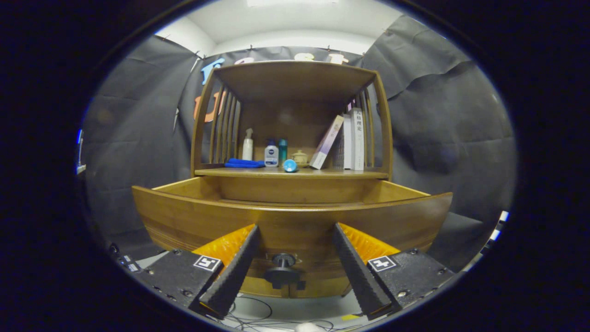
Question: Depth check: which is nearer the camera, the spot at (x=333, y=187) or the spot at (x=299, y=239)?
Answer: The spot at (x=299, y=239).

